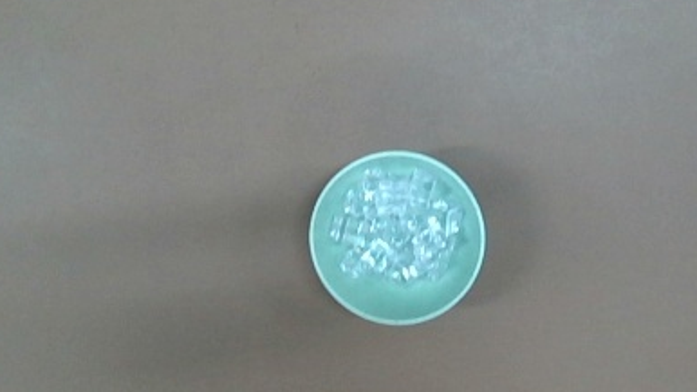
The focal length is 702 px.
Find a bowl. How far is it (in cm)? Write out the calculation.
Position in the image: (453, 289)
Edges: (309, 237), (486, 237)
Size in the image = 486 - 309 = 177 px
Physical size ≈ 14.3 cm
Depth = focal length · physical size / size in the image = 702 · 14.3 / 177 = 56.7 cm
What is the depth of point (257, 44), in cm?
56.5
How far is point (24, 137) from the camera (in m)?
0.592
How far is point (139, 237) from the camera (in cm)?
60.2
